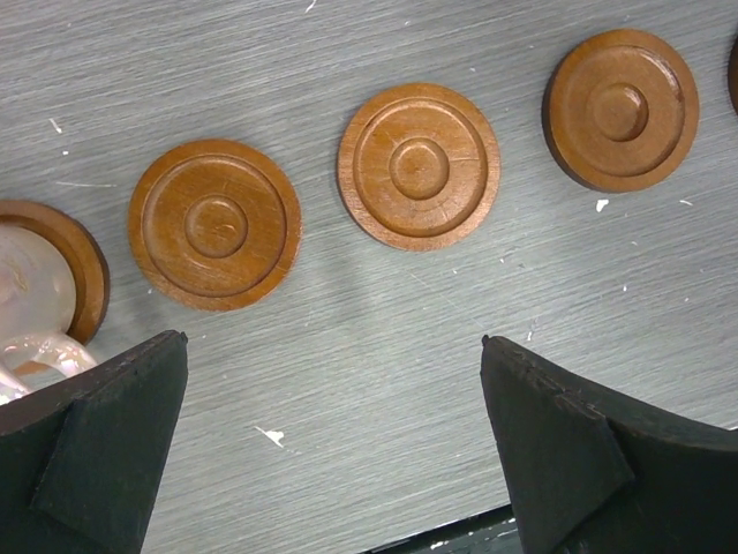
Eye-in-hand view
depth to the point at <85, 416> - 3 in.
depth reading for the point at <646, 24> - 14 in.
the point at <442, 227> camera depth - 13 in.
